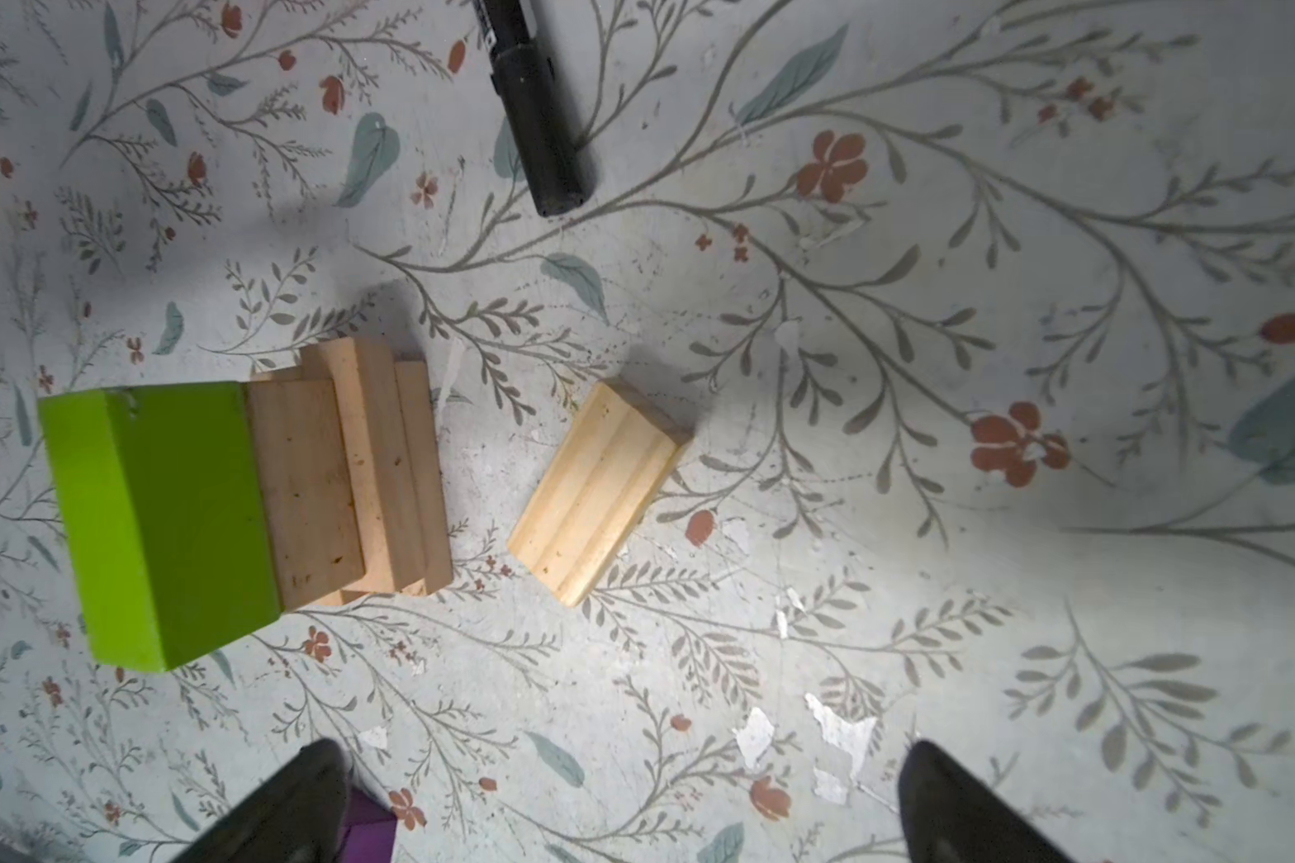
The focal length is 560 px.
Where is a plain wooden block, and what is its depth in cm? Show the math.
Position in the image: (616, 457)
Endpoints: (534, 574), (649, 405)
Apparent size = sqrt((649 - 534)**2 + (574 - 405)**2) = 204 px
Physical size ~ 6.1 cm
Distance = focal length * physical size / apparent size = 560 * 6.1 / 204 = 16.7 cm
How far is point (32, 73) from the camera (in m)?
0.252
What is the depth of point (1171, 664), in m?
0.124
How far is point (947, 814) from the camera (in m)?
0.082
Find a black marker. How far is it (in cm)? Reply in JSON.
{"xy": [523, 72], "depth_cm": 14.8}
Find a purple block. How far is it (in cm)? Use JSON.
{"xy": [368, 826], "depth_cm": 22.8}
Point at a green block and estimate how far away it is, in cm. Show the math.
Position in the image: (149, 451)
Endpoints: (138, 387), (186, 661)
Apparent size = sqrt((186 - 138)**2 + (661 - 387)**2) = 278 px
Physical size ~ 5.9 cm
Distance = focal length * physical size / apparent size = 560 * 5.9 / 278 = 11.9 cm
